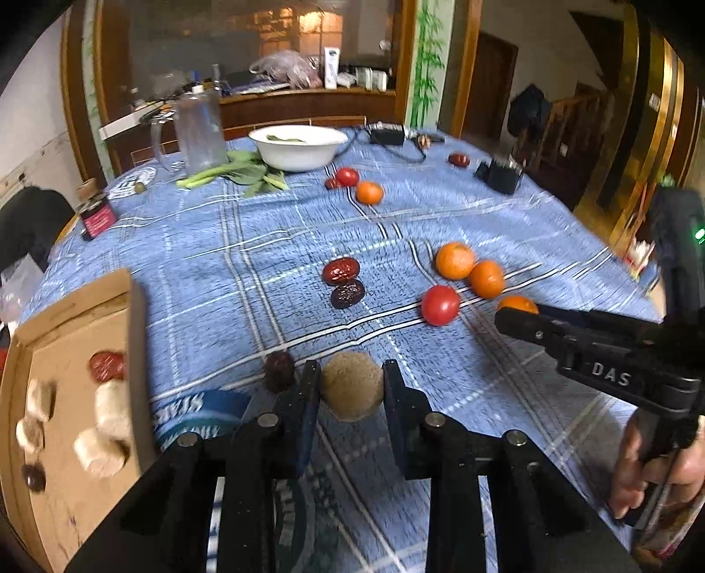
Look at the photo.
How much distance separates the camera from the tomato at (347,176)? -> 13.0 inches
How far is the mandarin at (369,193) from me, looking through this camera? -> 12.1 inches
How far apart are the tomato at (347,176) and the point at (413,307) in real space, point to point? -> 8.3 inches
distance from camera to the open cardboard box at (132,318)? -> 6.1 inches
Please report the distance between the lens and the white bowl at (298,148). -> 12.7 inches
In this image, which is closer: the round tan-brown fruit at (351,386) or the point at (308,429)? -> the point at (308,429)
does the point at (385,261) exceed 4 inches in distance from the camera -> yes
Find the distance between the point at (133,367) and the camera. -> 5.1 inches
